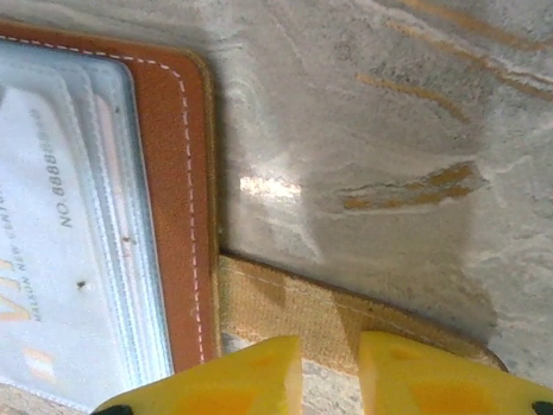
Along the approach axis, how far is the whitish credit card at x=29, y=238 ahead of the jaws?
approx. 1.3 cm
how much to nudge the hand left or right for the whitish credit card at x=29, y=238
6.3 cm to the left
